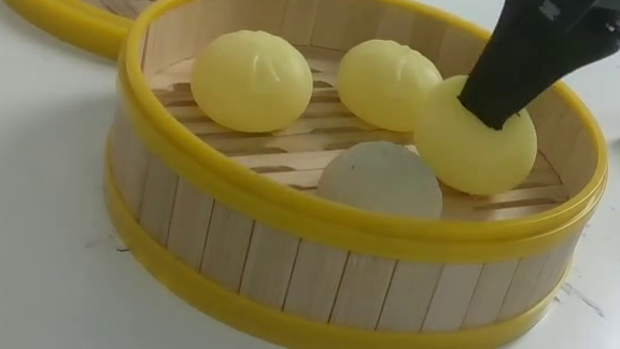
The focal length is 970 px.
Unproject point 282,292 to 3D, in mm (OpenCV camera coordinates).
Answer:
(-10, 45, 372)

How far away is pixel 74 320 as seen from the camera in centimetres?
37.2

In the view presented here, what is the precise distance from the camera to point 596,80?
2.182ft

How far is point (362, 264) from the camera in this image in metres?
0.36

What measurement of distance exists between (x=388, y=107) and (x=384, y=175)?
0.09m

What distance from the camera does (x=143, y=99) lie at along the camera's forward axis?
1.277 ft

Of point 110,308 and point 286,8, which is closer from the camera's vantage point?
point 110,308

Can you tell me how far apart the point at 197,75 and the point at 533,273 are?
17.5cm

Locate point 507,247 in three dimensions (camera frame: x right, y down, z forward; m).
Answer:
(0.076, 0.028, 0.367)

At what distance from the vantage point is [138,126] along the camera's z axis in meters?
0.39

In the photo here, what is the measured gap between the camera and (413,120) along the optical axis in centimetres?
47.3

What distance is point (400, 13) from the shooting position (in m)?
0.53

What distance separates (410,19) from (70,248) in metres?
0.23

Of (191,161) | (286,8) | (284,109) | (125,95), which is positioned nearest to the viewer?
(191,161)

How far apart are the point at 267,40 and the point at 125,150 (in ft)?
0.29

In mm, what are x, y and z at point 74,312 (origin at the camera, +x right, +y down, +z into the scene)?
(-87, 52, 375)

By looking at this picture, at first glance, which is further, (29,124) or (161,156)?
(29,124)

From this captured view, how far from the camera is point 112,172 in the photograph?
427 mm

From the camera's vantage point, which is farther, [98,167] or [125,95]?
[98,167]

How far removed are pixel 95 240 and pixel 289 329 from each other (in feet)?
0.30

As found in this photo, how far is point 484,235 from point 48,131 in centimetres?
22.0

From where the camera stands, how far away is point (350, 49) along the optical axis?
0.54 metres

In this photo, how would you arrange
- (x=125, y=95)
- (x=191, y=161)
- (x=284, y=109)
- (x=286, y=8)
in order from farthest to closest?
(x=286, y=8), (x=284, y=109), (x=125, y=95), (x=191, y=161)
